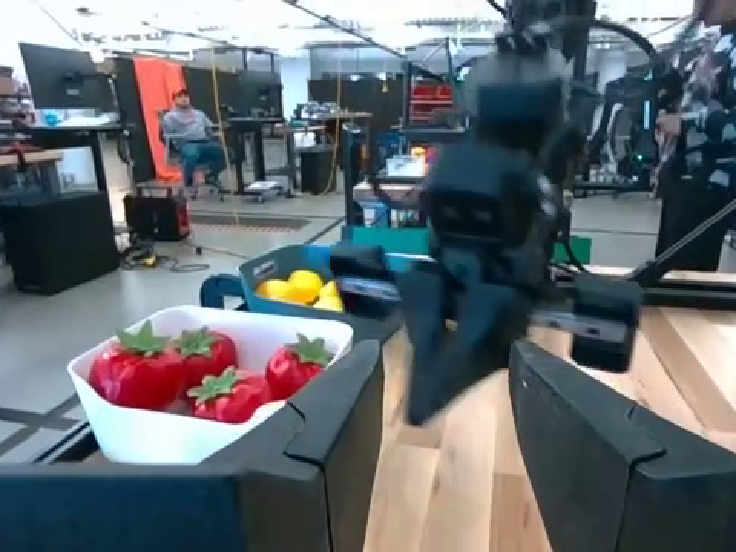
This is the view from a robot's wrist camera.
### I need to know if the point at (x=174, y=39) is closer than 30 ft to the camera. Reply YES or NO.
YES

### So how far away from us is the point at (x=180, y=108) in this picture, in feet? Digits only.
16.2

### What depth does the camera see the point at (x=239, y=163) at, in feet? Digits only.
17.9

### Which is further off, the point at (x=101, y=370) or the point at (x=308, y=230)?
point at (x=308, y=230)

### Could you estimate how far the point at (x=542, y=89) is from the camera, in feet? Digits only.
0.9

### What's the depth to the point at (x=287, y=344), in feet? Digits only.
1.5

